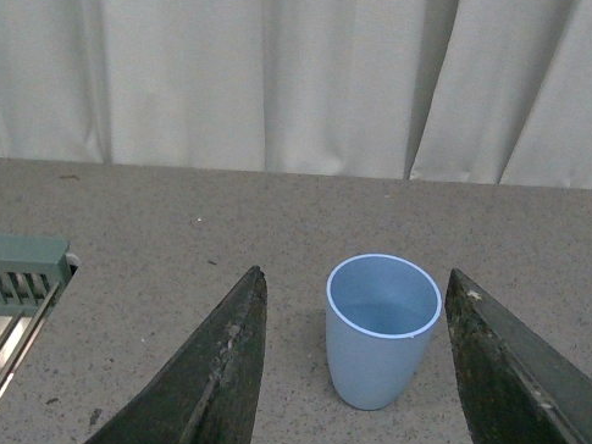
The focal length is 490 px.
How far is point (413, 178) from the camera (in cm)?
66.5
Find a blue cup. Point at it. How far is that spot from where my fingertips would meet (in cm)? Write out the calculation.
Where the fingertips would meet: pixel (355, 282), depth ≈ 10.2 cm
Blue cup: pixel (380, 345), depth ≈ 30.9 cm
Forward = object depth - fingertip depth = 30.9 - 10.2 = 20.7 cm
Right of the fingertips ≈ 3.7 cm
Down from the fingertips ≈ 7.8 cm
Straight-line distance = √(forward² + right² + down²) = √(20.7² + 3.7² + 7.8²) = 22.4 cm
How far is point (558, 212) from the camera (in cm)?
62.1
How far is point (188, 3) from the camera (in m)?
0.552
